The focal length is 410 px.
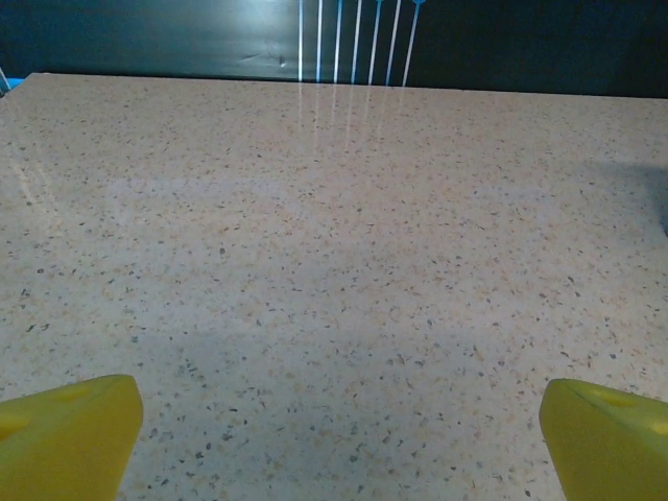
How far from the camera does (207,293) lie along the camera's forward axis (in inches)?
8.71

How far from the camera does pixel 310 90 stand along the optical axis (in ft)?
1.34

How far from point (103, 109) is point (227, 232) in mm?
210

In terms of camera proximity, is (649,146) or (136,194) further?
(649,146)

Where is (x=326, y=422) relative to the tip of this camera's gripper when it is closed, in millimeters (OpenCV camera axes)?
(-5, 40, 83)

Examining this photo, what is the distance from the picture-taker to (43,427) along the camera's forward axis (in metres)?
0.07

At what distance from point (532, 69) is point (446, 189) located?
236 millimetres

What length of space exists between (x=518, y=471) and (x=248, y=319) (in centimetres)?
14.0

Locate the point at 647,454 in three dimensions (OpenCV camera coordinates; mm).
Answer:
(49, 32, 63)

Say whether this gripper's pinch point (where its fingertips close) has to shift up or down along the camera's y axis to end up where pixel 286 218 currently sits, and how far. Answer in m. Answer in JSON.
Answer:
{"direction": "up", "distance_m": 0.055}

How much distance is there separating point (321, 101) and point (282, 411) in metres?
0.30

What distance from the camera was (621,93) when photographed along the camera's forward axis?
45.3cm

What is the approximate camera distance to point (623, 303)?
0.767ft

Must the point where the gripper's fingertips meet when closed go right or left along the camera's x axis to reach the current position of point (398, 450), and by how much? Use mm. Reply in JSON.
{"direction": "right", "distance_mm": 26}

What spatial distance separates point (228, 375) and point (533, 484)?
0.451 feet

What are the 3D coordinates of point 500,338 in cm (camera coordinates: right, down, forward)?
(8.7, 4.6, 21.2)

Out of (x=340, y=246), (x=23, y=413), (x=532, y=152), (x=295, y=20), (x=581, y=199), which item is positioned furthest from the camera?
(x=295, y=20)

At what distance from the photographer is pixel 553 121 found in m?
0.39

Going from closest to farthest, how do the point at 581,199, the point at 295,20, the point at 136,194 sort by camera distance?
1. the point at 136,194
2. the point at 581,199
3. the point at 295,20

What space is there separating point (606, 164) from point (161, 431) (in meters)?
0.38

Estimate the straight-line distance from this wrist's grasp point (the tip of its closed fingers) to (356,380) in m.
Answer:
0.10

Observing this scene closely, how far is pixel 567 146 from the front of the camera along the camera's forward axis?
0.36 meters

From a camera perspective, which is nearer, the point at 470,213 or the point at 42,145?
the point at 470,213

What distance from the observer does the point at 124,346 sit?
19.6cm

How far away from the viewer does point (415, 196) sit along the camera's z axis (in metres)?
0.29

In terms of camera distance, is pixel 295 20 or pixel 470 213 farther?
pixel 295 20

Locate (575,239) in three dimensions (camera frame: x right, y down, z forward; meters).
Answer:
(0.162, -0.007, 0.271)
